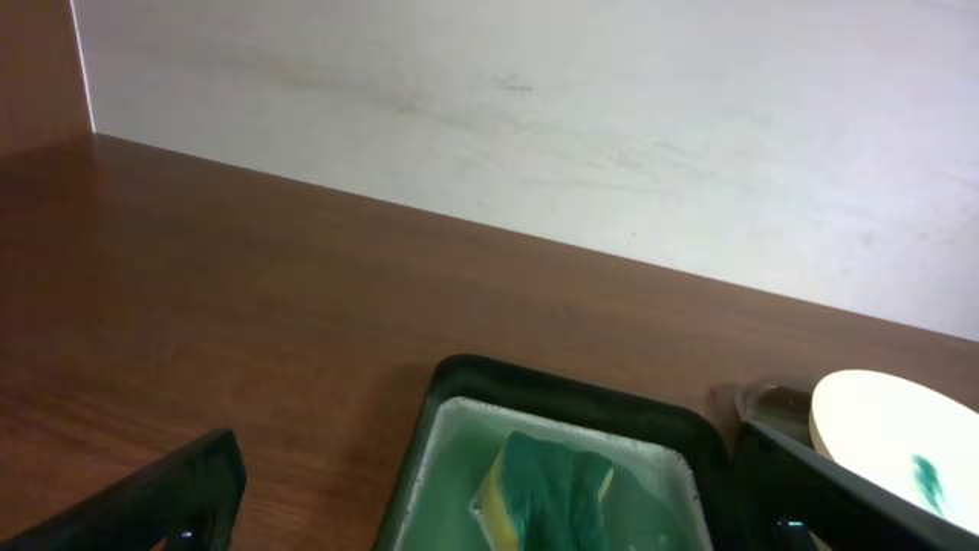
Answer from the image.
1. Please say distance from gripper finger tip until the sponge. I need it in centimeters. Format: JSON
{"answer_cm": 19.1}
